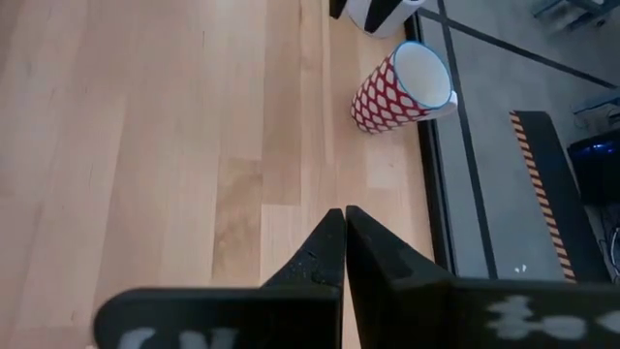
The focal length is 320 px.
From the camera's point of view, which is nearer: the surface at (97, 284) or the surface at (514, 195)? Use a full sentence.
Comparing how far the surface at (97, 284) and the surface at (514, 195) are from the camera, the nearer is the surface at (97, 284).

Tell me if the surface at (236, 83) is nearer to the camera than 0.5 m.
yes

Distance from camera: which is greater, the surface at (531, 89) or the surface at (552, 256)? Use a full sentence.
In terms of distance to the camera, between the surface at (531, 89) and the surface at (552, 256) the larger belongs to the surface at (531, 89).

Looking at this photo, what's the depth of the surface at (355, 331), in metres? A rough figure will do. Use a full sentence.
From where the picture was taken, the surface at (355, 331) is about 0.3 m away.

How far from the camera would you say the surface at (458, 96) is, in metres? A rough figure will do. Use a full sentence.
From the viewpoint of this photo, the surface at (458, 96) is 1.9 m away.

